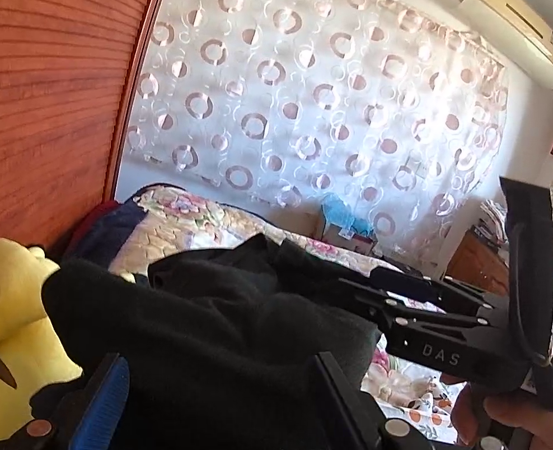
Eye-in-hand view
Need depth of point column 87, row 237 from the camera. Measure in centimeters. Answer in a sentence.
Point column 87, row 237 appears at a camera distance of 65.0 cm.
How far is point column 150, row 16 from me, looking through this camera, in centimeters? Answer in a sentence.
The camera is separated from point column 150, row 16 by 77.5 cm.
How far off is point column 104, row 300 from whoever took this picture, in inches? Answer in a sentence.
Relative to the camera, point column 104, row 300 sits at a depth of 5.5 in.
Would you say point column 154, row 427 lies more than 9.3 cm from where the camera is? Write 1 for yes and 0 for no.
1
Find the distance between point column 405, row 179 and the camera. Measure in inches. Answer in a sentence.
Point column 405, row 179 sits 75.0 in from the camera.
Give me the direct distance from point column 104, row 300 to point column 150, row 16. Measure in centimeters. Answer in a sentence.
Measured point to point, point column 104, row 300 and point column 150, row 16 are 91.4 cm apart.
